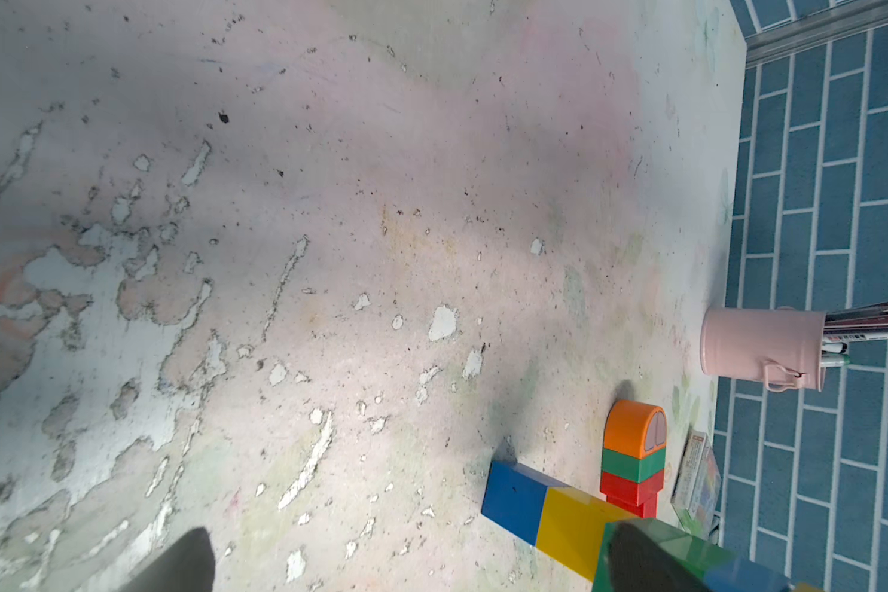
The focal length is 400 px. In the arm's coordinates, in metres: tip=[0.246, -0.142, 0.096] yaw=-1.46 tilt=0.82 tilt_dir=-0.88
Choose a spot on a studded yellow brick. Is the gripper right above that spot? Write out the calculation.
Studded yellow brick: pixel (576, 515)
Going straight down, the gripper lands at: (265, 431)
Gap right in the picture ≈ 0.141 m
Gap up in the picture ≈ -0.061 m
Picture right, in the arm's axes = (cos(yaw), sin(yaw)) = (cos(-1.46), sin(-1.46)) = (0.111, -0.994)
Picture up, in the arm's axes = (-sin(yaw), cos(yaw)) = (0.994, 0.111)
Move = gap right * picture right + gap up * picture up = 0.141 * (0.111, -0.994) + (-0.061) * (0.994, 0.111) = (-0.045, -0.147) m
New position = tip + move = (0.246, -0.142) + (-0.045, -0.147) = (0.201, -0.289) m
Distance to move = sqrt((-0.045)^2 + (-0.147)^2) = 0.154 m
Lined up (within 0.02 m)? 0.154 >= 0.02, so no
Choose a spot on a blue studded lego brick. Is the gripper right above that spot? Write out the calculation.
Blue studded lego brick: pixel (516, 485)
Going straight down, the gripper lands at: (265, 431)
Gap right in the picture ≈ 0.140 m
Gap up in the picture ≈ -0.058 m
Picture right, in the arm's axes = (cos(yaw), sin(yaw)) = (cos(-1.46), sin(-1.46)) = (0.111, -0.994)
Picture up, in the arm's axes = (-sin(yaw), cos(yaw)) = (0.994, 0.111)
Move = gap right * picture right + gap up * picture up = 0.140 * (0.111, -0.994) + (-0.058) * (0.994, 0.111) = (-0.042, -0.146) m
New position = tip + move = (0.246, -0.142) + (-0.042, -0.146) = (0.204, -0.288) m
Distance to move = sqrt((-0.042)^2 + (-0.146)^2) = 0.152 m
Lined up (within 0.02 m)? 0.152 >= 0.02, so no
